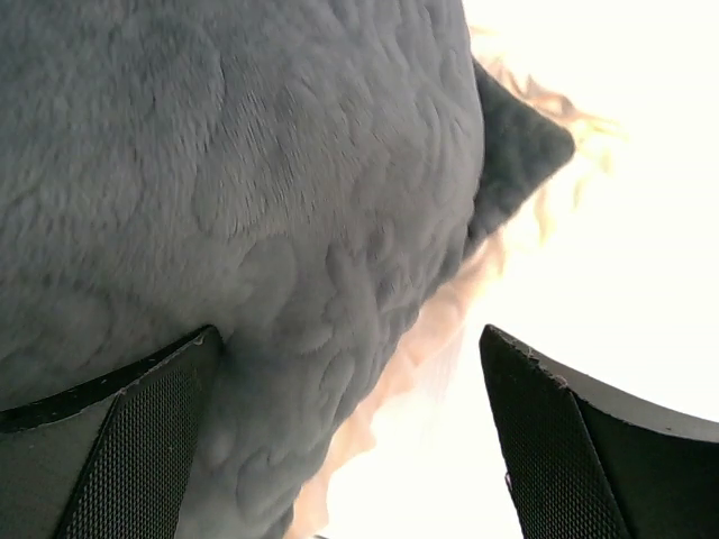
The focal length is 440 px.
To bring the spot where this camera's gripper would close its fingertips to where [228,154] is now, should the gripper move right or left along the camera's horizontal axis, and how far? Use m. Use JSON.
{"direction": "left", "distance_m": 0.029}

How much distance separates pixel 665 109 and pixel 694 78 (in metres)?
0.027

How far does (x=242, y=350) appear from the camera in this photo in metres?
0.130

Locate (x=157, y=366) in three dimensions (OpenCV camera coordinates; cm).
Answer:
(-4.8, 2.2, 10.4)

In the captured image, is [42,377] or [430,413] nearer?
[42,377]

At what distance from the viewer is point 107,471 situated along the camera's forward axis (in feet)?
0.268

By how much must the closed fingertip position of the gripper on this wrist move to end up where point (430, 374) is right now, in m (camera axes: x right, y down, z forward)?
(0.044, 0.038, 0.102)

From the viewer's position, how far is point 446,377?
248 mm

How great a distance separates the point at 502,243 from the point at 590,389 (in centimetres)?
16.6

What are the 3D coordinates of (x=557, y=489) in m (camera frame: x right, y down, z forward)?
(0.043, 0.047, 0.094)

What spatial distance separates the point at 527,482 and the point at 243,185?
0.105 meters

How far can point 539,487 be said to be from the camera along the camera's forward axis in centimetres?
10.3

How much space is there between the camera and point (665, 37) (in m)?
0.306

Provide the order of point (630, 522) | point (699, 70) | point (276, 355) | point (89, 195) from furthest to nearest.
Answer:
1. point (699, 70)
2. point (276, 355)
3. point (89, 195)
4. point (630, 522)

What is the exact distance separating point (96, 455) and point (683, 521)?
95mm

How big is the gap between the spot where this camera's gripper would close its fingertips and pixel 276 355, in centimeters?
2.6

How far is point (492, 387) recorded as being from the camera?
13.9 centimetres

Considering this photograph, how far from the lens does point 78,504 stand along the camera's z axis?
73 mm

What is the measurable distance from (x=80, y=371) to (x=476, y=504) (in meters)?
0.213

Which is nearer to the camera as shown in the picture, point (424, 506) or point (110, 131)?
point (110, 131)

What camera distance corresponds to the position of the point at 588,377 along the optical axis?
0.100 meters

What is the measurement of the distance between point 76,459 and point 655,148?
0.358m

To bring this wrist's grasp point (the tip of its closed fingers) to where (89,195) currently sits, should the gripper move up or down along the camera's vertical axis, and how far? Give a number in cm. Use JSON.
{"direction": "up", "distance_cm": 3.6}

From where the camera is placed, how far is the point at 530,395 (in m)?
0.109

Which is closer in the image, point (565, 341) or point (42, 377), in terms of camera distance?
point (42, 377)

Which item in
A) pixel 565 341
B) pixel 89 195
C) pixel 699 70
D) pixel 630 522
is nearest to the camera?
pixel 630 522

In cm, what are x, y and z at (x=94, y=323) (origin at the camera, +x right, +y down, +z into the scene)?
(-6.0, 1.1, 9.8)
